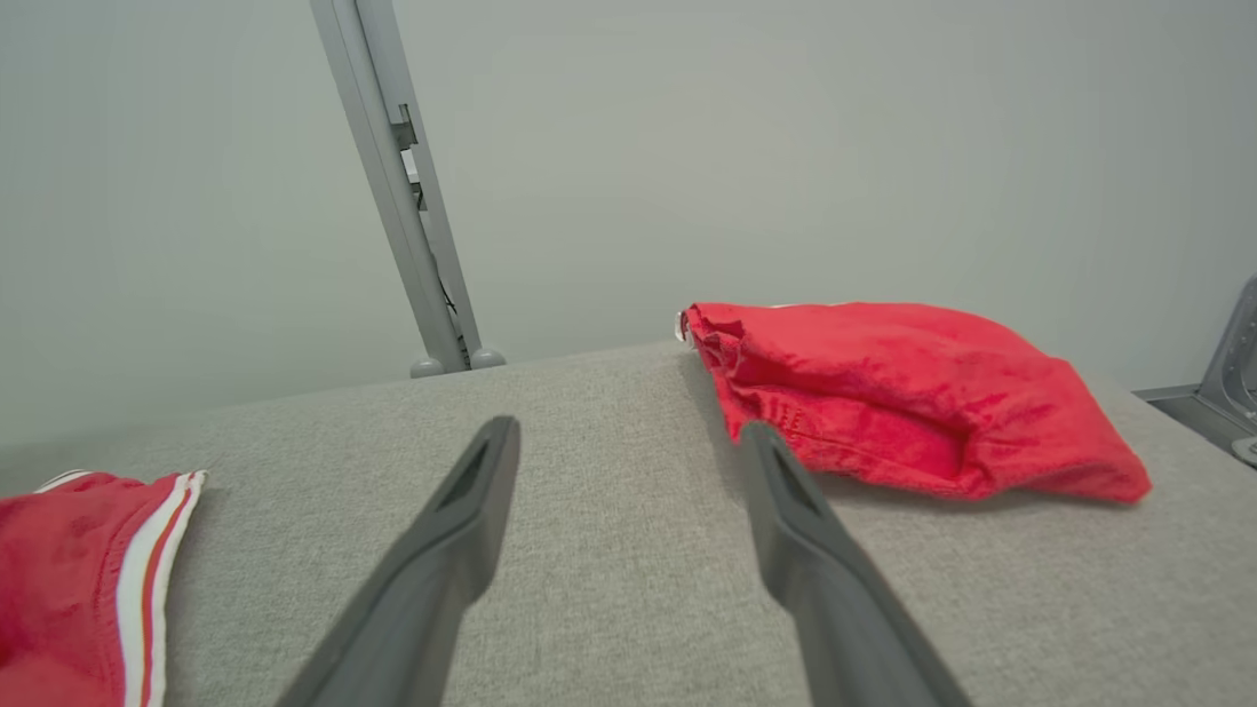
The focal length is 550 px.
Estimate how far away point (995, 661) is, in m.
0.16
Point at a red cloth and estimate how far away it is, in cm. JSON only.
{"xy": [911, 396], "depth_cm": 20.9}
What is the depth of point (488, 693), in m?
0.16
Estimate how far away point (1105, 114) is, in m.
0.56
